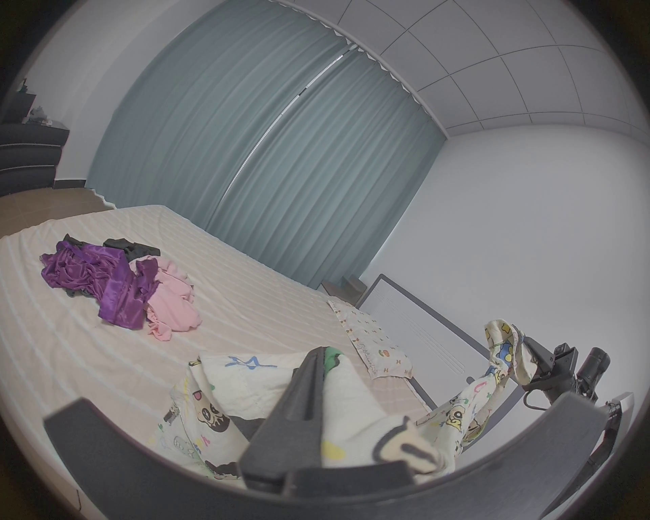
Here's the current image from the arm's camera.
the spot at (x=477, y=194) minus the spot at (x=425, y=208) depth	-0.49 metres
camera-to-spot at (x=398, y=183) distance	1.77 metres
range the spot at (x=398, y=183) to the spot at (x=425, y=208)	0.42 metres
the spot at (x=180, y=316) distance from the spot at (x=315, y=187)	1.47 metres
